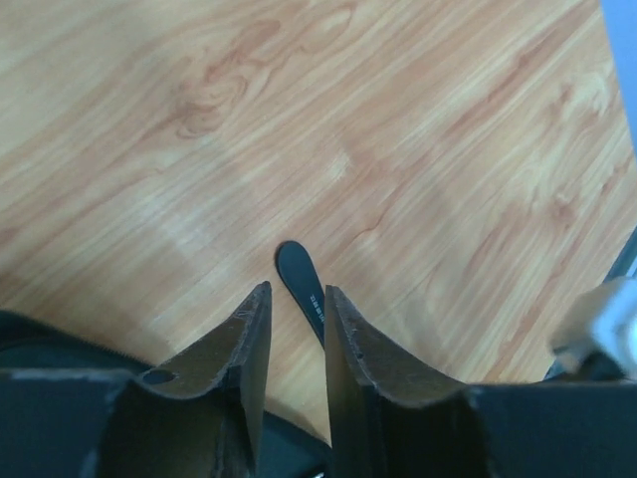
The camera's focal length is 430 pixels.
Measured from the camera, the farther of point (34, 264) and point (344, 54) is point (344, 54).
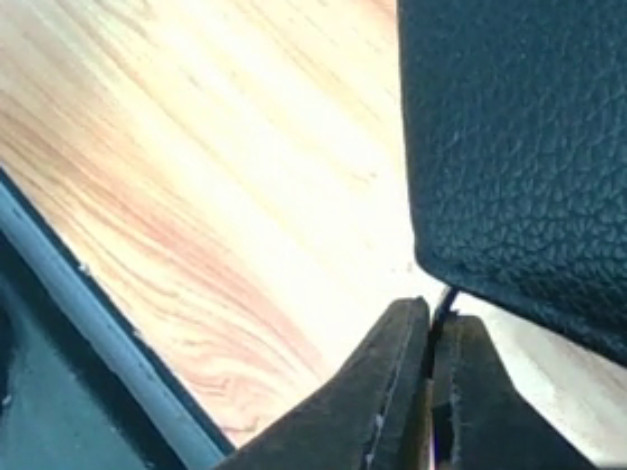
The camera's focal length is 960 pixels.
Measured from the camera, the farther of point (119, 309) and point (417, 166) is point (119, 309).
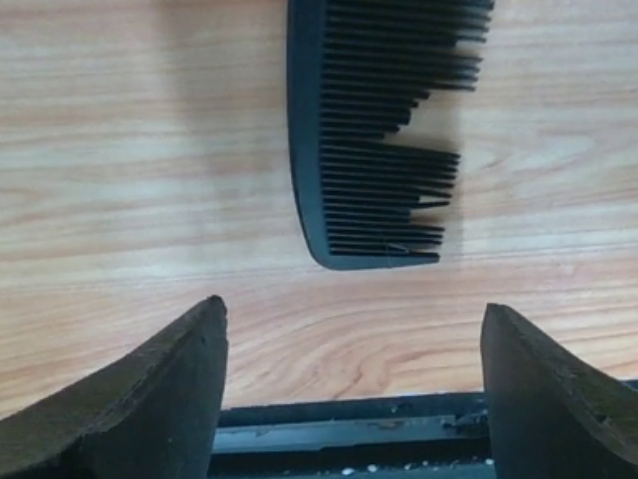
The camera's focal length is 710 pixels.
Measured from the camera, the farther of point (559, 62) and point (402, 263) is point (402, 263).
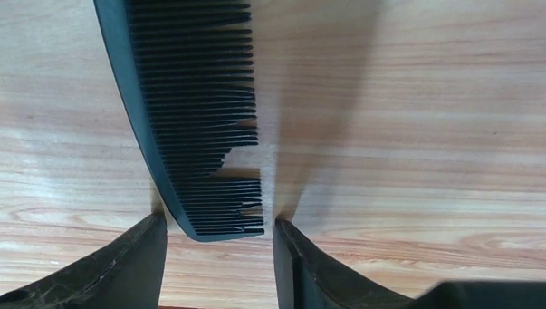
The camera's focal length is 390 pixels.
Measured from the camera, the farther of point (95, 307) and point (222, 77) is point (222, 77).
